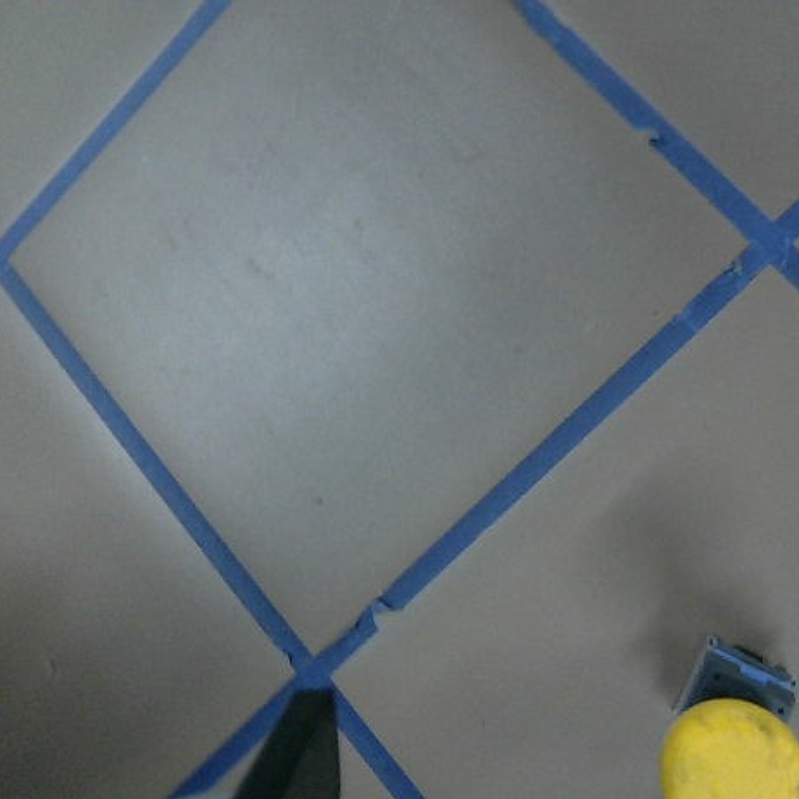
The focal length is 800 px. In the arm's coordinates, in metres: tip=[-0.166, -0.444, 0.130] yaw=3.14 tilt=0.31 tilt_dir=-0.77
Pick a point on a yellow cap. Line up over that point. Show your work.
Yellow cap: pixel (732, 760)
Where the gripper would land: (635, 608)
Error right in the image ≈ 0.031 m
Error up in the image ≈ -0.032 m
Image right, in the arm's axes = (cos(yaw), sin(yaw)) = (cos(3.14), sin(3.14)) = (-1.000, 0.002)
Image up, in the arm's axes = (-sin(yaw), cos(yaw)) = (-0.002, -1.000)
Move = error right × image right + error up × image up = 0.031 × (-1.000, 0.002) + (-0.032) × (-0.002, -1.000) = (-0.031, 0.032) m
Target = tip + move = (-0.166, -0.444) + (-0.031, 0.032) = (-0.197, -0.412) m
Length of the move = √((-0.031)² + 0.032²) = 0.045 m
Lined up to begin with (within 0.02 m)? 0.045 ≥ 0.02, so no
